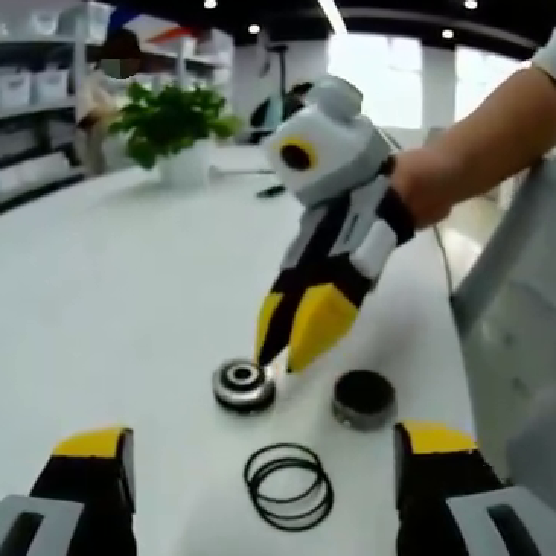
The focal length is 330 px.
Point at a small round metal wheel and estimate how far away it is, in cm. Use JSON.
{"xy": [242, 386], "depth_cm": 20.1}
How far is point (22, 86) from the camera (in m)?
1.409
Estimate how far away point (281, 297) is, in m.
0.208
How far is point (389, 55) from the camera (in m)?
3.586
